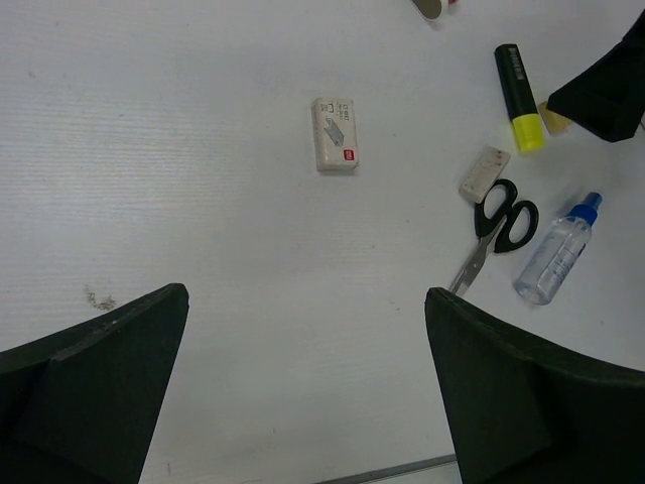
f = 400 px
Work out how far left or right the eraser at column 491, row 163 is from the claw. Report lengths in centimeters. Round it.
Approximately 16 cm to the right.
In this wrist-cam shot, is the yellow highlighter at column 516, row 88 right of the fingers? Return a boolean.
true
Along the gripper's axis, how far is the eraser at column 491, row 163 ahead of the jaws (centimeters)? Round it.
20 cm from the fingertips.
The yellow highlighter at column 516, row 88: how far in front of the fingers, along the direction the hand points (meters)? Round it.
0.27 m more.
